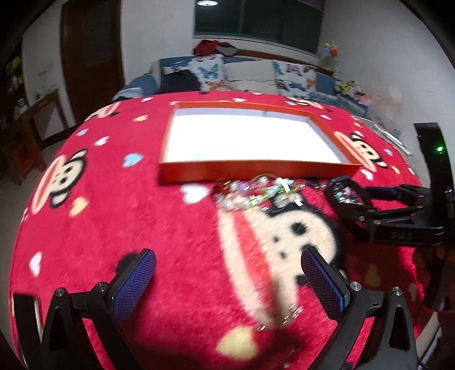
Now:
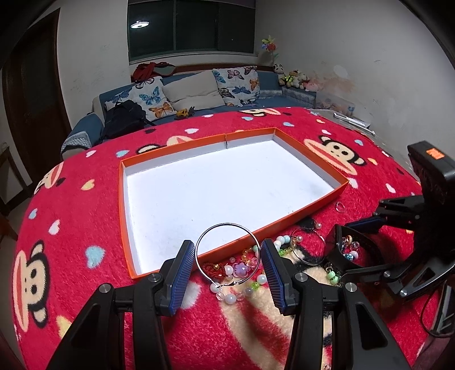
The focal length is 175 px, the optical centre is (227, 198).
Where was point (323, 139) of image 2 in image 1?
[353, 136]
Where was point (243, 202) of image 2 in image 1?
[264, 151]
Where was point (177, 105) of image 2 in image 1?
[233, 85]
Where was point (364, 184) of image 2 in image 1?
[378, 181]
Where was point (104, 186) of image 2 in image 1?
[155, 119]
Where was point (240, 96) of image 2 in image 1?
[295, 91]
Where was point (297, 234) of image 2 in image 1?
[302, 182]
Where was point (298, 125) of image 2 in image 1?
[335, 120]
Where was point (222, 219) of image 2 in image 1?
[243, 156]
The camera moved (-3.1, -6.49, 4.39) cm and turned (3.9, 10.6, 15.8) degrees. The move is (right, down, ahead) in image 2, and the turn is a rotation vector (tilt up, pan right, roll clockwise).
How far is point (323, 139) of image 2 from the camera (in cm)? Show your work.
In image 1: (353, 136)
Lens distortion: too large to triangulate
Depth ≈ 38.3 cm
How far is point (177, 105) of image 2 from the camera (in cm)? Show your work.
In image 1: (233, 85)
Lens distortion: too large to triangulate
Depth ≈ 146.6 cm
